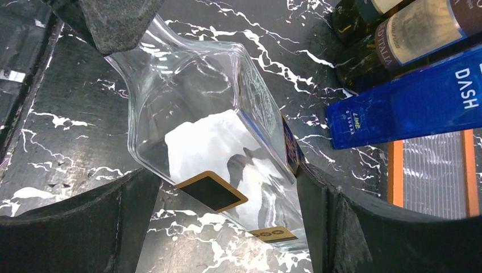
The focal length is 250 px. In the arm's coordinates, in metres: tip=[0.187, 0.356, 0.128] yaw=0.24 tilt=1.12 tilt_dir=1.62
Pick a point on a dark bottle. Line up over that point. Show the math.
Dark bottle: at (431, 25)
Going straight down, the gripper lands at: (228, 168)
Error right in the picture ≈ 0.187 m
Error up in the picture ≈ 0.132 m
Picture right, in the arm's axes = (cos(yaw), sin(yaw)) = (cos(0.24), sin(0.24)) = (0.971, 0.238)
Picture up, in the arm's axes = (-sin(yaw), cos(yaw)) = (-0.238, 0.971)
Move = error right × picture right + error up × picture up = 0.187 × (0.971, 0.238) + 0.132 × (-0.238, 0.971) = (0.150, 0.173) m
New position = tip + move = (0.187, 0.356) + (0.150, 0.173) = (0.337, 0.529) m
Length of the move = √(0.150² + 0.173²) = 0.229 m
Lined up to begin with (within 0.02 m)? 0.229 ≥ 0.02, so no
